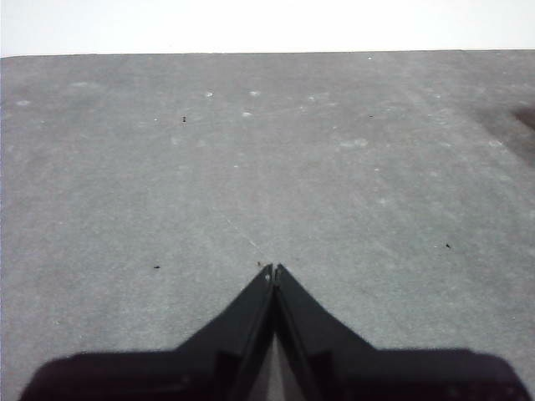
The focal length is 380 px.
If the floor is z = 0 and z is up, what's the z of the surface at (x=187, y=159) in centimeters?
0.0
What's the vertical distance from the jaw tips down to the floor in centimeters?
10.1
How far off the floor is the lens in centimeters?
20.2
